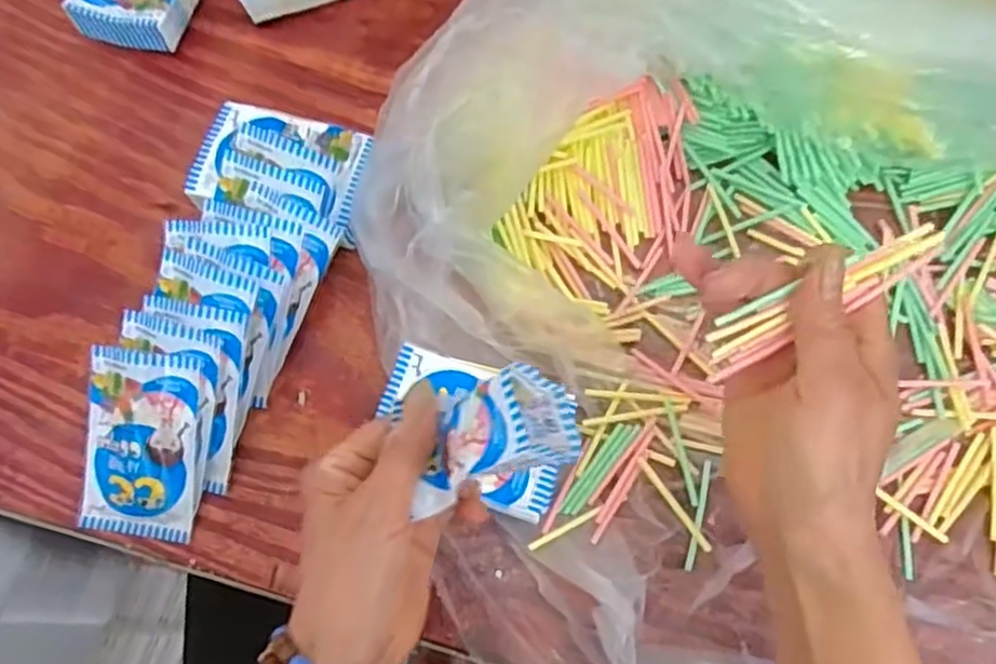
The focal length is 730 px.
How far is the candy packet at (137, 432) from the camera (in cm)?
41.1
